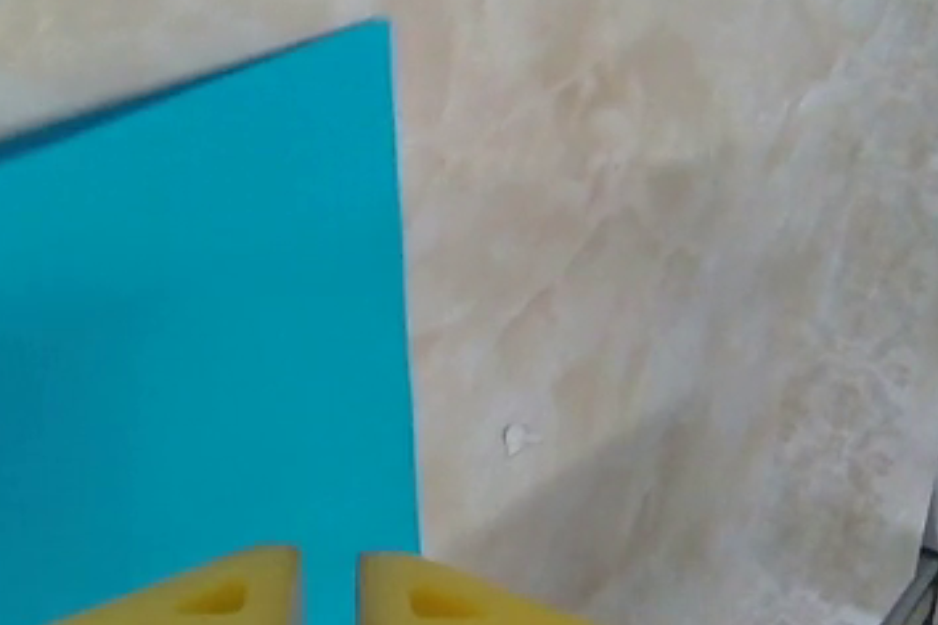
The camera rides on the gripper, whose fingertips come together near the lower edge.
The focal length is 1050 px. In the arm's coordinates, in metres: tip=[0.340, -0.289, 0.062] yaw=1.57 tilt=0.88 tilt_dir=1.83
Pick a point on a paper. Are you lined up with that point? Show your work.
Paper: pixel (78, 358)
Going straight down, the gripper lands at: (38, 447)
Offset right in the image ≈ 0.006 m
Offset up in the image ≈ 0.009 m
Image right, in the arm's axes = (cos(yaw), sin(yaw)) = (cos(1.57), sin(1.57)) = (0.001, 1.000)
Image up, in the arm's axes = (-sin(yaw), cos(yaw)) = (-1.000, 0.001)
Move = offset right × image right + offset up × image up = 0.006 × (0.001, 1.000) + 0.009 × (-1.000, 0.001) = (-0.009, 0.006) m
Target = tip + move = (0.340, -0.289) + (-0.009, 0.006) = (0.331, -0.283) m
Distance to move = √((-0.009)² + 0.006²) = 0.011 m
Lined up (within 0.02 m)? 0.011 < 0.02, so yes
